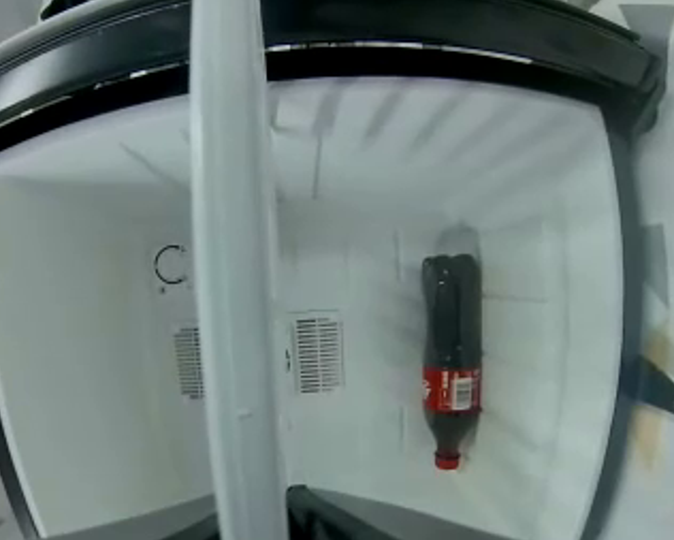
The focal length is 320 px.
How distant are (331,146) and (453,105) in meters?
0.076

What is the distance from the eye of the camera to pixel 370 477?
354mm

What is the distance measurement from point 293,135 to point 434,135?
0.091 m

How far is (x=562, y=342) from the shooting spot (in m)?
0.227

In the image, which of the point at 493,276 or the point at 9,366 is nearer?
the point at 9,366

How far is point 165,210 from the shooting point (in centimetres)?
27.6

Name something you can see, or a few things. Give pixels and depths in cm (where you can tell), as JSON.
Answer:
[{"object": "shelf", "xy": [233, 216]}, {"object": "bottle", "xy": [448, 357], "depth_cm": 32.0}]

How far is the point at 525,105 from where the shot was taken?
186 mm

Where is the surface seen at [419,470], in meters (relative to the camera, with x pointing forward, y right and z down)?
(0.353, 0.111, 0.242)

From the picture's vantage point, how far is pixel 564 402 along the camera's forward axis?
0.217 metres

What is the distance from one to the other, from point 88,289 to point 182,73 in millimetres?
204

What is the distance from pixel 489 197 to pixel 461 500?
1.118 feet

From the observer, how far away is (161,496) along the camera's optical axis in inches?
10.91

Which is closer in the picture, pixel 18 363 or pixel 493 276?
pixel 18 363

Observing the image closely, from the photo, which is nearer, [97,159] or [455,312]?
[97,159]

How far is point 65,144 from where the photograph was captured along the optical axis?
150 millimetres

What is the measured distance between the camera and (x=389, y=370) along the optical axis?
36.7cm

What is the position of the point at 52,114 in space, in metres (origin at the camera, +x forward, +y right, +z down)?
(0.133, -0.149, -0.095)
